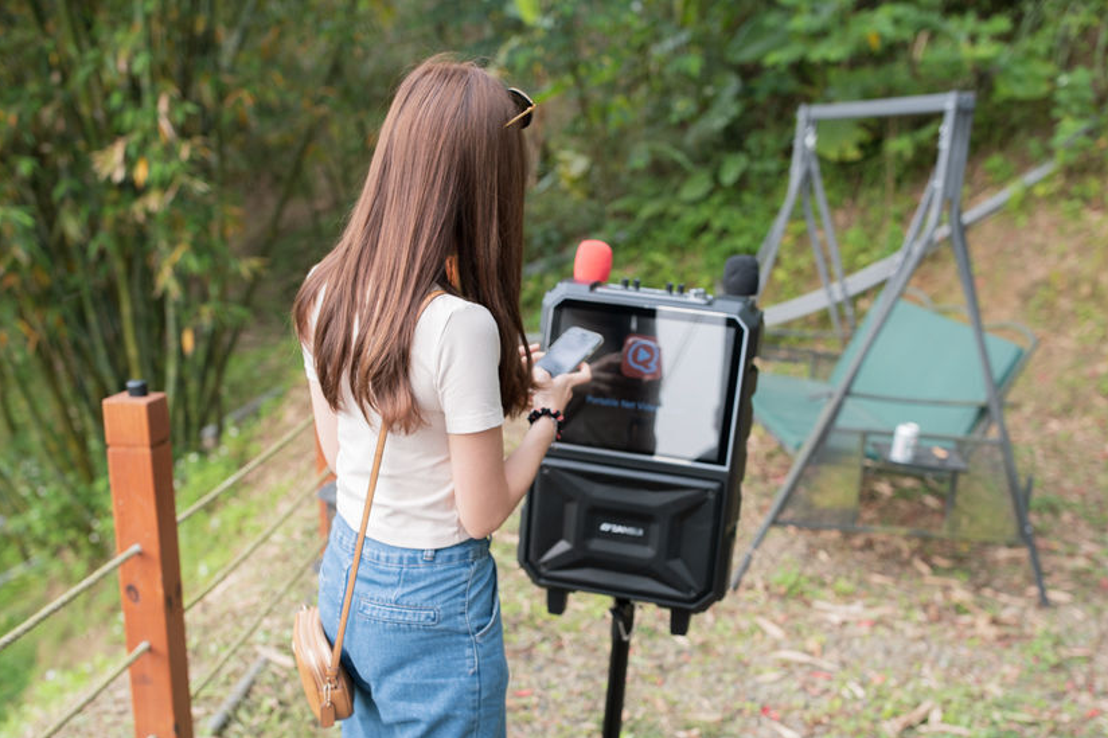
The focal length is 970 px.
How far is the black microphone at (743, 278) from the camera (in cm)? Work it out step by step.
Edge pixels: (741, 254), (741, 297)
True span across the view ≈ 8.7 cm
Span in the image = 297 - 254 = 43 px
Depth = focal length · true span / span in the image = 970 · 8.7 / 43 = 196.3 cm
